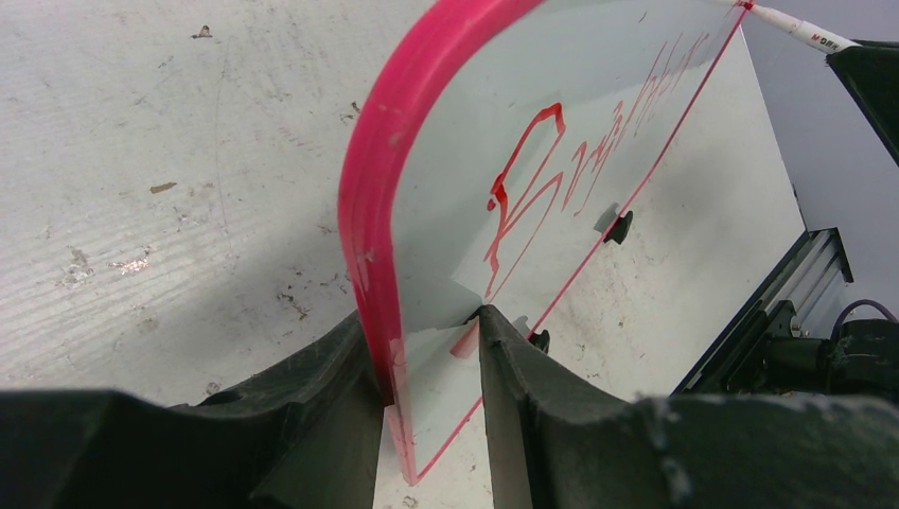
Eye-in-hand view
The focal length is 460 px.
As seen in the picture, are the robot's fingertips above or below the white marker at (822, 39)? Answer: Below
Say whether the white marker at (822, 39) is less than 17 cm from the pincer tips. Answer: No
